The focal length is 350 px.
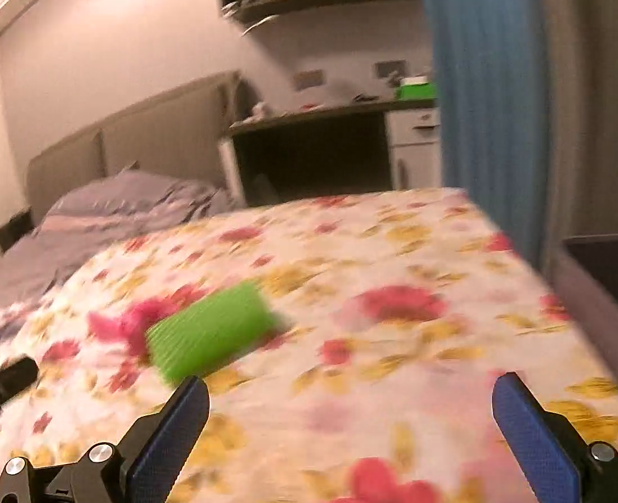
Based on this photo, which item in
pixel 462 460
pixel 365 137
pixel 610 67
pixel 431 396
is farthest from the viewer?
pixel 365 137

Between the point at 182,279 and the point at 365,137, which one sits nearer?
the point at 182,279

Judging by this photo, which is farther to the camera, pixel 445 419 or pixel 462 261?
pixel 462 261

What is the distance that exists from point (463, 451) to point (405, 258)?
0.266 meters

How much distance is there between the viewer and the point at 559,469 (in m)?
0.051

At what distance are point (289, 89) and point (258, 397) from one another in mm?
1893

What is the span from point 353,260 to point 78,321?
16.13 inches

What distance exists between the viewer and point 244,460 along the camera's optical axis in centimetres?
19.8

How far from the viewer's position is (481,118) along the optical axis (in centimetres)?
79.8

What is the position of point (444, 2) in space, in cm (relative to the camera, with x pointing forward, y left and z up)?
(86.3, -40.3, 82.8)

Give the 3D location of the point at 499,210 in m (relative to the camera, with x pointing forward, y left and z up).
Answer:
(0.752, -0.455, 0.109)

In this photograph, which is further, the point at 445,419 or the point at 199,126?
the point at 199,126

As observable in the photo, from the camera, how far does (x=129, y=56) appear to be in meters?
1.773

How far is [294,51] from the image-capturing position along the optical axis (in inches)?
68.42

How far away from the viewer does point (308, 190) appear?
175.5cm

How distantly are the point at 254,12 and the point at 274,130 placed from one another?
26.76 inches

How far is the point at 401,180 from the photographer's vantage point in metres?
1.419

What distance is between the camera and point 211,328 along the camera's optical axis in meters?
0.297

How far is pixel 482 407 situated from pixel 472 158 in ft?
3.012

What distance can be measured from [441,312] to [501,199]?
0.574m

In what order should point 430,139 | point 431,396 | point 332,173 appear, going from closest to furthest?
point 431,396
point 430,139
point 332,173

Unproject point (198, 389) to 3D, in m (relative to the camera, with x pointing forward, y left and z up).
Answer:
(0.100, 0.036, -0.042)

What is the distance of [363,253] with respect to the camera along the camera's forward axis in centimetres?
43.8
